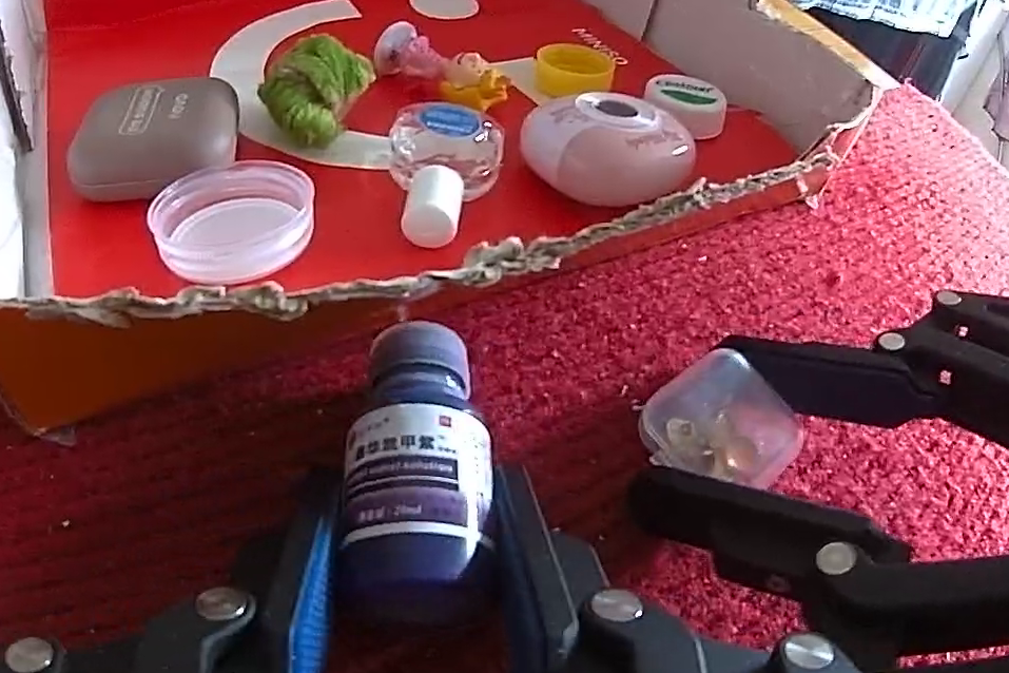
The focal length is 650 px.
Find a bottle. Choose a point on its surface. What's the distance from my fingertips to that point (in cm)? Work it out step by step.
Where the fingertips would meet: pixel (415, 489), depth ≈ 13.1 cm
Bottle: pixel (415, 475), depth ≈ 10.5 cm
Forward = object depth − fingertip depth = 10.5 − 13.1 = -2.6 cm
Right of the fingertips ≈ 0.0 cm
Down from the fingertips ≈ -0.9 cm
Straight-line distance = √(forward² + right² + down²) = √((-2.6)² + 0.0² + (-0.9)²) = 2.8 cm
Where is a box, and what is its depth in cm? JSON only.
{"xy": [205, 348], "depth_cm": 12.1}
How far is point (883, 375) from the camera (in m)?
0.119
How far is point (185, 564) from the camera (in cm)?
11.4
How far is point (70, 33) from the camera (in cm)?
23.0
